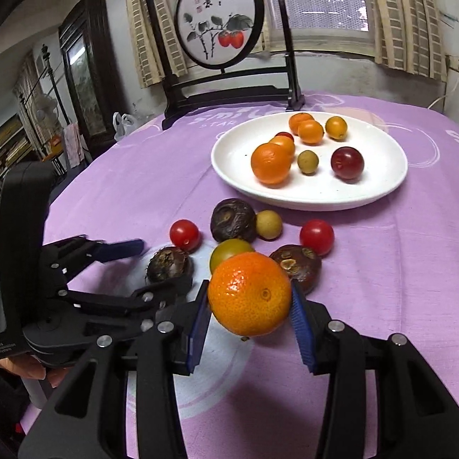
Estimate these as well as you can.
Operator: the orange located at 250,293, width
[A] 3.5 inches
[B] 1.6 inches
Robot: [B]
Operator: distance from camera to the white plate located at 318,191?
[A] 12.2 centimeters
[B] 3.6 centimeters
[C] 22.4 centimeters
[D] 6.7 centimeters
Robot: [C]
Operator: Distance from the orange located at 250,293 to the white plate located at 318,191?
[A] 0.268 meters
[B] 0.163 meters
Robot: [B]
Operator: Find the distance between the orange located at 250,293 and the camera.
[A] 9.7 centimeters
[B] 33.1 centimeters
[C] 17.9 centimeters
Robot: [A]
